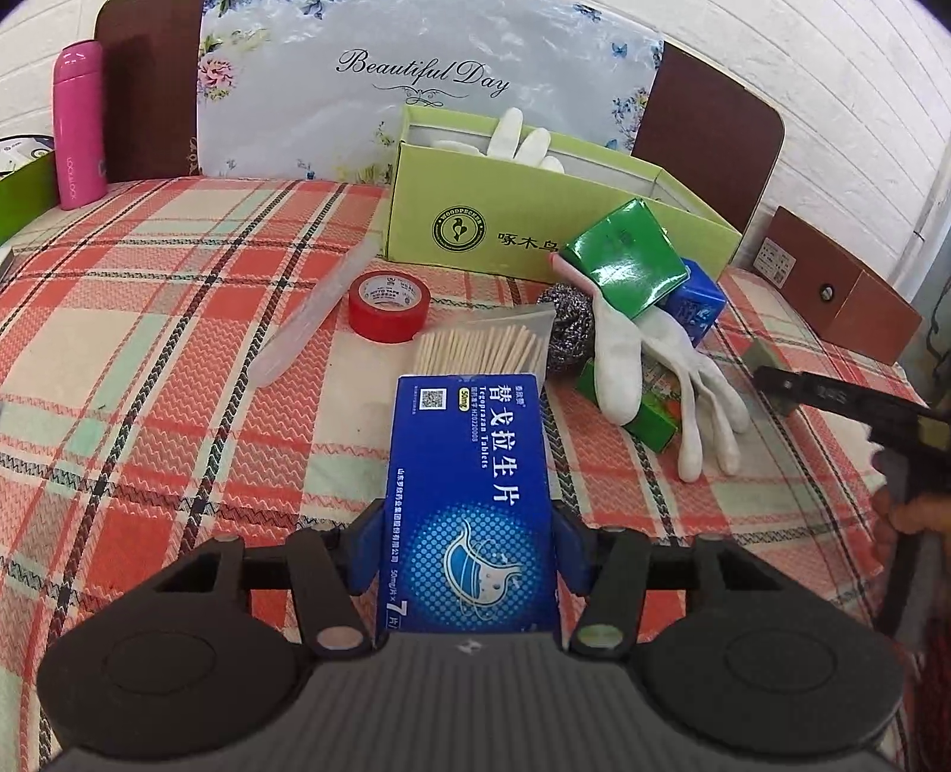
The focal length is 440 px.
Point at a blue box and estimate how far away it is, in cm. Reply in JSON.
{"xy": [467, 561], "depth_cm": 11.9}
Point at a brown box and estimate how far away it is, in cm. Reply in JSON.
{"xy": [837, 306], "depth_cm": 39.2}
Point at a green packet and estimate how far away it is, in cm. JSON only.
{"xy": [625, 253], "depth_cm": 24.8}
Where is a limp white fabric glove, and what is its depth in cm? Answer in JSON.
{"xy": [612, 336], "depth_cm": 21.1}
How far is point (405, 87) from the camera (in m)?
0.360
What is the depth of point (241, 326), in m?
0.222
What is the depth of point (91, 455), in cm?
14.3
